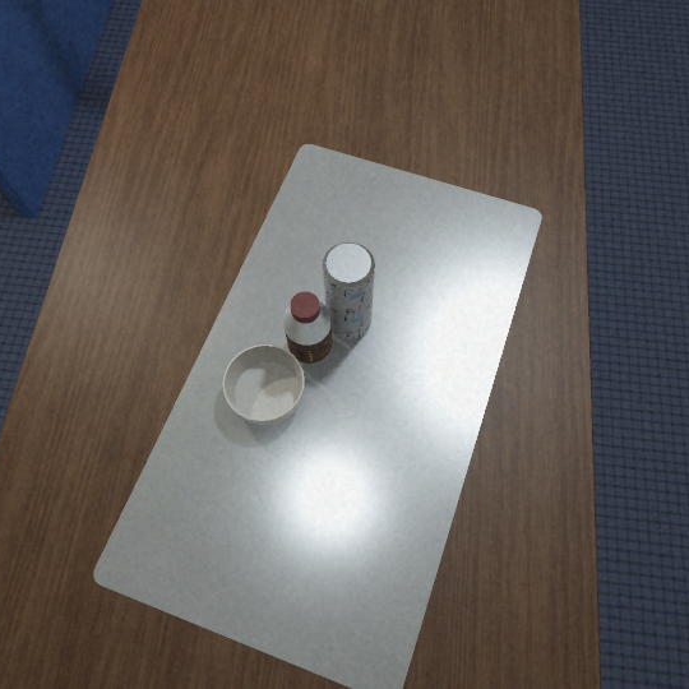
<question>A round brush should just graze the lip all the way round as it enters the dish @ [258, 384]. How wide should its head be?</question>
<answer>8.4cm</answer>
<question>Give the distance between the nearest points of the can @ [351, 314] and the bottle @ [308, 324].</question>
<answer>0.5cm</answer>
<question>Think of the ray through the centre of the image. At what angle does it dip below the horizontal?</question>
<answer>67 degrees</answer>
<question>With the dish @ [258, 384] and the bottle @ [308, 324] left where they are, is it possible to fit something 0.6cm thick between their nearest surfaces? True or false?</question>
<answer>false</answer>
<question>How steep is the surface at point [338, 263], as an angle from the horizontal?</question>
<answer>0 degrees</answer>
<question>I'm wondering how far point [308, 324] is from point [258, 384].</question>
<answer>11.4cm</answer>
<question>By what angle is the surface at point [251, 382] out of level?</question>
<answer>0 degrees</answer>
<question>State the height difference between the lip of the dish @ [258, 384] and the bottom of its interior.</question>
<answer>3.3cm</answer>
